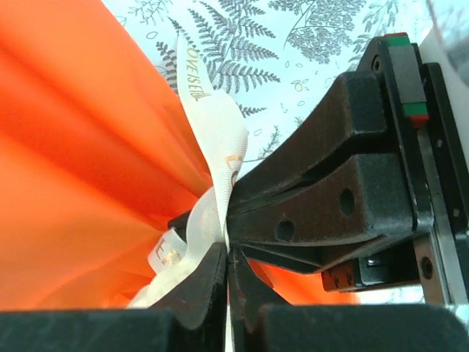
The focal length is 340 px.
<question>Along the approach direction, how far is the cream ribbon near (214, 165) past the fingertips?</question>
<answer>26 millimetres</answer>
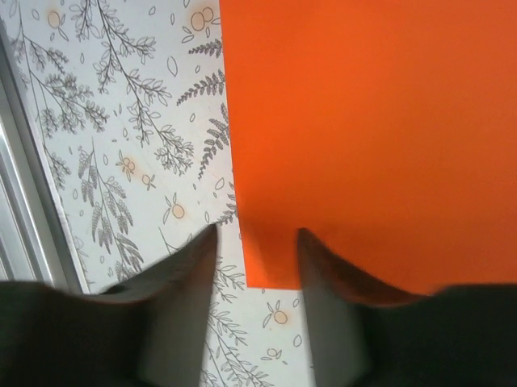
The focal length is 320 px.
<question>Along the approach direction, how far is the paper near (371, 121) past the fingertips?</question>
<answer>39 millimetres</answer>
